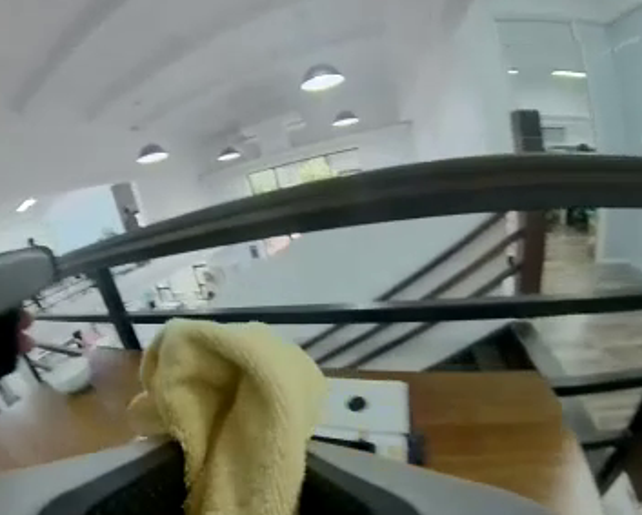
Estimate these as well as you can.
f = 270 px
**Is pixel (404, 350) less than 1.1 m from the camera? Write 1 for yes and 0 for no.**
0

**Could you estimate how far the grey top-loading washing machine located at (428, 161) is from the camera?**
There isn't a grey top-loading washing machine in this view.

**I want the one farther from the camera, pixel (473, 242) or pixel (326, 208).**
Pixel (473, 242) is farther.

